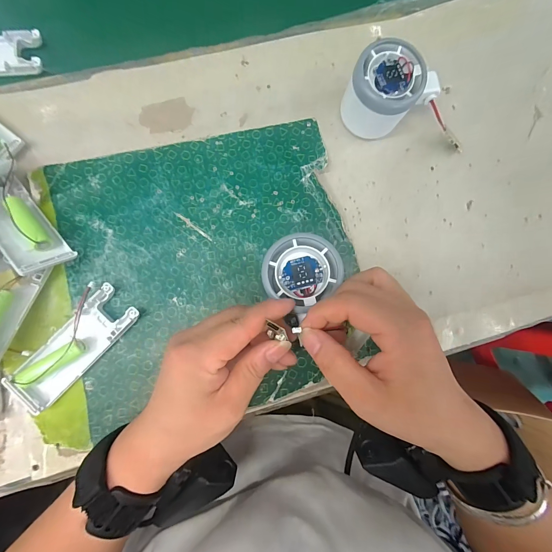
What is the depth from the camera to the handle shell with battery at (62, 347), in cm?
22.7
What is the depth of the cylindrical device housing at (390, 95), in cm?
25.5
